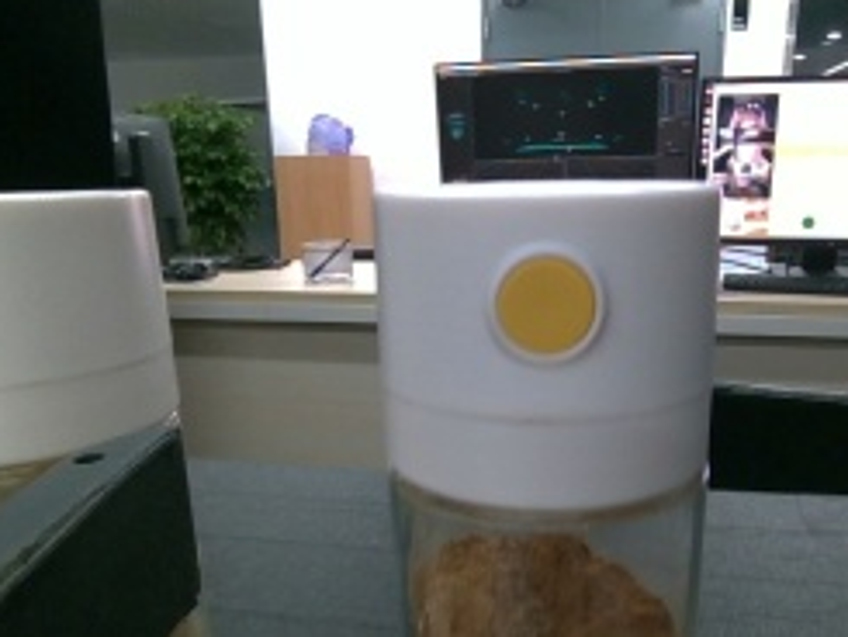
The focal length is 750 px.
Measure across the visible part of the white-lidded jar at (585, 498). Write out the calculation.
True size ≈ 5.1 cm
Edge pixels: (396, 498), (700, 498)
Size in the image = 700 − 396 = 304 px
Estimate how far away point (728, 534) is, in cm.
27.8
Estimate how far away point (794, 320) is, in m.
1.42
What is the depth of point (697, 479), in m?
0.13
